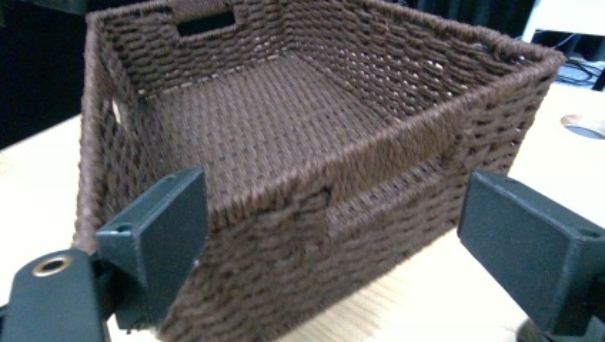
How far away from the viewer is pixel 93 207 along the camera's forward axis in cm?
10.4

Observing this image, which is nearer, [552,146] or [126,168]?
[126,168]

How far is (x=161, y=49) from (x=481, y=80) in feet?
1.214

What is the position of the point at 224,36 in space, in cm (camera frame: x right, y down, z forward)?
(-10.8, -19.2, 43.6)

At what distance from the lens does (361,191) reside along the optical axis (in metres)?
0.144

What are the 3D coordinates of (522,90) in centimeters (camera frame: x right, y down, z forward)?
(12.5, -4.6, 17.3)

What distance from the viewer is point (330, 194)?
13.5 cm

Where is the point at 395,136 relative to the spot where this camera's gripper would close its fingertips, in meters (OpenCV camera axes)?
(0.033, -0.024, 0.023)

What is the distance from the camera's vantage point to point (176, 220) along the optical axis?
0.076m

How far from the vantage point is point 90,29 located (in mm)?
302

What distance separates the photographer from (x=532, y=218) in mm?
68

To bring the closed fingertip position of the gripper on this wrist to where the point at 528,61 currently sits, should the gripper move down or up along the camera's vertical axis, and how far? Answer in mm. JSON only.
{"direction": "up", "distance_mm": 78}

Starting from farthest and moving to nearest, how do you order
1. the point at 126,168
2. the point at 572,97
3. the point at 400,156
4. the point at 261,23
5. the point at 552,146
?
1. the point at 261,23
2. the point at 572,97
3. the point at 552,146
4. the point at 126,168
5. the point at 400,156

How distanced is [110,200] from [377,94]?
0.291 meters

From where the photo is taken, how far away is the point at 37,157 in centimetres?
36.4

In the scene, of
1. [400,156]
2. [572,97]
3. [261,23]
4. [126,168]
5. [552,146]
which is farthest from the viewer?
[261,23]

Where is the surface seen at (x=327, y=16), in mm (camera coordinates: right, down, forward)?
(33, -197, 389)

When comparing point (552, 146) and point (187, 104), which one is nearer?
point (552, 146)

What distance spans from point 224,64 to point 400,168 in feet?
1.251

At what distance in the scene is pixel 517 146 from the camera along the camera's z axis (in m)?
0.217

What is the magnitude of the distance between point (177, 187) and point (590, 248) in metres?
0.090

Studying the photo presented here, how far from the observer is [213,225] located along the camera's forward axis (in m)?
0.107

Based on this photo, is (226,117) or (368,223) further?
(226,117)

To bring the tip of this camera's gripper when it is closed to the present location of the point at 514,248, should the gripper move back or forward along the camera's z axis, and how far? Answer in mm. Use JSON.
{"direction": "back", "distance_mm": 39}

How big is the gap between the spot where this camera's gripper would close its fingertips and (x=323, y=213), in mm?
30

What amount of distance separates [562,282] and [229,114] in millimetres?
361

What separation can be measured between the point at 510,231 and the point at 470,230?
0.016m
